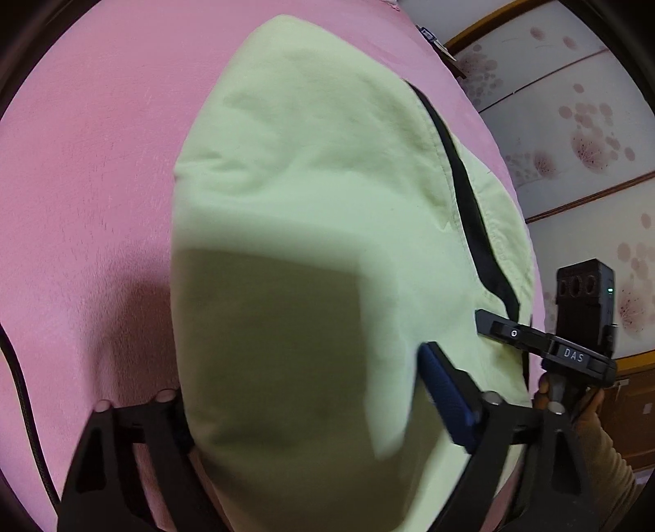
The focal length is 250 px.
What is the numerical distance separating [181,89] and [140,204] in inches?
2.98

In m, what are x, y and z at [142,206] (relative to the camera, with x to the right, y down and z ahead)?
(-0.075, -0.028, 0.079)

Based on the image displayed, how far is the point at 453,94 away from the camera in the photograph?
390 mm

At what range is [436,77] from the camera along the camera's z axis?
0.367 meters

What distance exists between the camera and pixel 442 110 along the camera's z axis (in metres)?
0.291

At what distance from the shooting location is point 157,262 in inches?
3.19

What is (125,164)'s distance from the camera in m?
0.074

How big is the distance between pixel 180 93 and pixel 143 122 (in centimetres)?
3.0

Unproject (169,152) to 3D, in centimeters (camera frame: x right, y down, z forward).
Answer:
(-7.2, -5.6, 8.7)

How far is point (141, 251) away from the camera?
0.077 meters

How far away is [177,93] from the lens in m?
0.091

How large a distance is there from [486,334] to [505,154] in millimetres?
1272

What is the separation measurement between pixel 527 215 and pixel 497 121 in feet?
1.818

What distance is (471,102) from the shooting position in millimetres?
1037

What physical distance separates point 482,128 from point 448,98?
0.167 metres

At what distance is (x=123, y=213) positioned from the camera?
0.239ft

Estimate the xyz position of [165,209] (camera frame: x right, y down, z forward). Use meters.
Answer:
(-0.067, -0.027, 0.085)
